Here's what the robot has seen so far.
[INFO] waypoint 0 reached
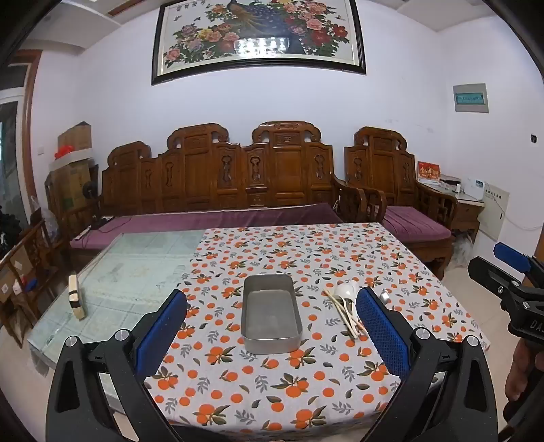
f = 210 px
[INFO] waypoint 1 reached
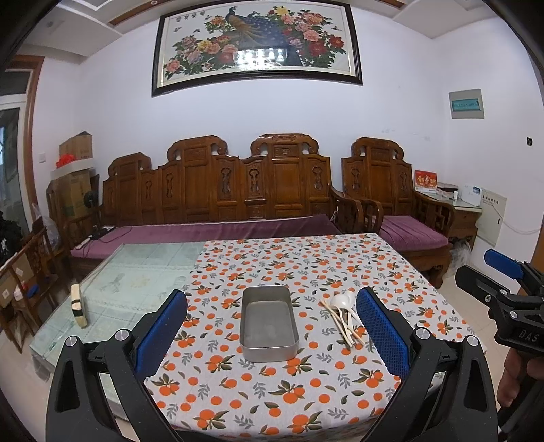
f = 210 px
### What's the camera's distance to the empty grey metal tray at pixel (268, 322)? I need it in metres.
0.49

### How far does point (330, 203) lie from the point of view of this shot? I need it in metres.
1.58

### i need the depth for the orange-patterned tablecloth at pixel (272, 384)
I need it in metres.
0.33

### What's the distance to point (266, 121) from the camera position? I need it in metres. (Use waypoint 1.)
1.47

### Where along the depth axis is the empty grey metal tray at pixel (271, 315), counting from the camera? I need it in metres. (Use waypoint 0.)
0.48

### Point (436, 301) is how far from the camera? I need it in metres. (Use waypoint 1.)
0.48

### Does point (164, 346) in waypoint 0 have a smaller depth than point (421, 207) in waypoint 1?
Yep.

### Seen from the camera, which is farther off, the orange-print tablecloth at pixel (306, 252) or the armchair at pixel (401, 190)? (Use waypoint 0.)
armchair

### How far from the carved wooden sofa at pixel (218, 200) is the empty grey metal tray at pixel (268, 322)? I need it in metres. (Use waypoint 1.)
1.25

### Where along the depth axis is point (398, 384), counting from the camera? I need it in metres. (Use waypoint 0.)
0.27

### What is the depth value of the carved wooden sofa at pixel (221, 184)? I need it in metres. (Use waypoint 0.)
1.54

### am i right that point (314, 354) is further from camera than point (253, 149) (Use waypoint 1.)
Nope.

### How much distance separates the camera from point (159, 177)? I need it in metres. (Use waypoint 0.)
1.52

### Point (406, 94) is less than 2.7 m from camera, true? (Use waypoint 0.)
Yep.

